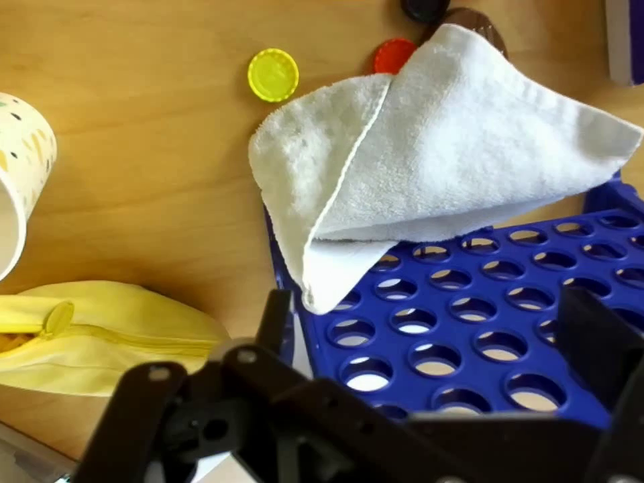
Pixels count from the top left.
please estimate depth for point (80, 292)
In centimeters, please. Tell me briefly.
Point (80, 292) sits 34.7 centimeters from the camera.
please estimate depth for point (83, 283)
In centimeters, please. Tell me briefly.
Point (83, 283) sits 35.5 centimeters from the camera.
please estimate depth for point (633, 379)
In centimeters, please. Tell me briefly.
Point (633, 379) sits 9.6 centimeters from the camera.
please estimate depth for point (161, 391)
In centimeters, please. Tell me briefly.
Point (161, 391) sits 10.1 centimeters from the camera.
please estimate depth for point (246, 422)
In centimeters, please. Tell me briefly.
Point (246, 422) sits 11.7 centimeters from the camera.
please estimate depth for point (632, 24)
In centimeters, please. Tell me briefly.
Point (632, 24) sits 31.4 centimeters from the camera.
